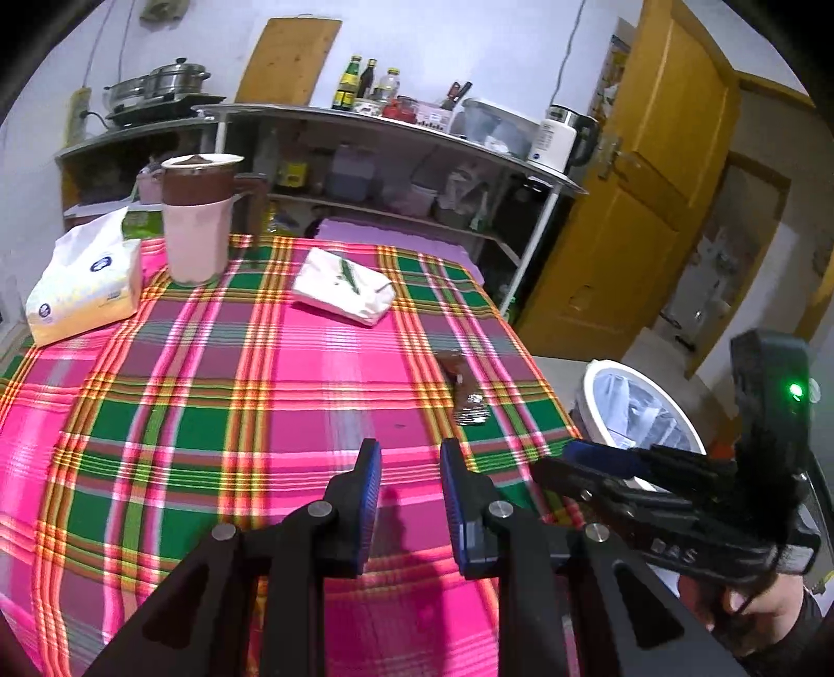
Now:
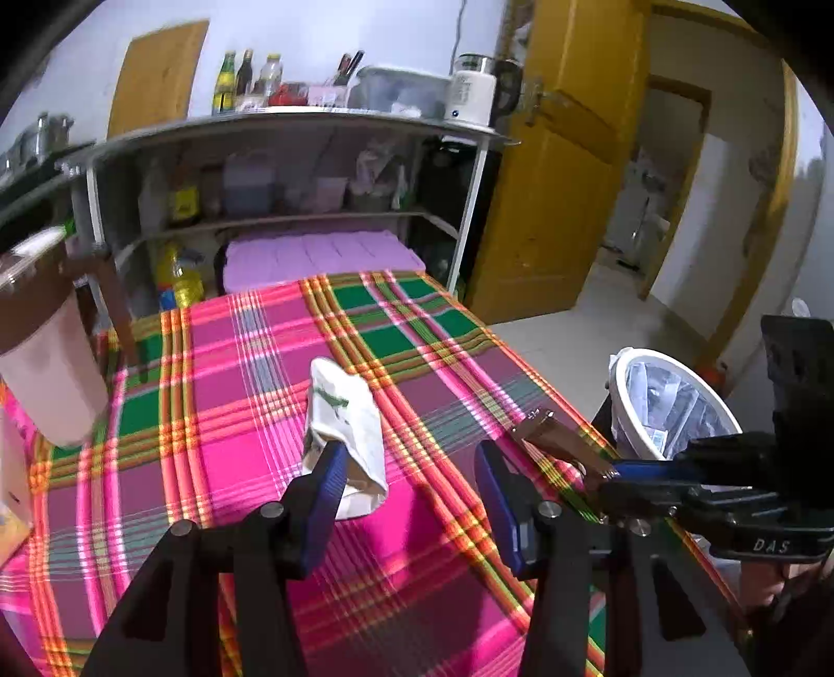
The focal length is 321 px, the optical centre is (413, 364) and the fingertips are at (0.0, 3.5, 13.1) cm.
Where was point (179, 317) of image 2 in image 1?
[287, 241]
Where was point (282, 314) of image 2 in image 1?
[358, 260]
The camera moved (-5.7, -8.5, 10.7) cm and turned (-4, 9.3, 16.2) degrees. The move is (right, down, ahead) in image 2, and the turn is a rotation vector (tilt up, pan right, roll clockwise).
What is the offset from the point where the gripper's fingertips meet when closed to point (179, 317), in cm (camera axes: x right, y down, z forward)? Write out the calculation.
Same point in image 1: (287, 241)
Lens distortion: too large to triangulate
Estimated depth ≈ 23.9 cm
Right of the camera ≈ -21.9 cm
Down from the camera ≈ -4.4 cm
Offset = (right, down, depth) - fingertips = (-21.9, -4.4, 23.9) - (0.0, 3.5, 13.1) = (-21.9, -7.9, 10.8) cm
Between the fingers? no
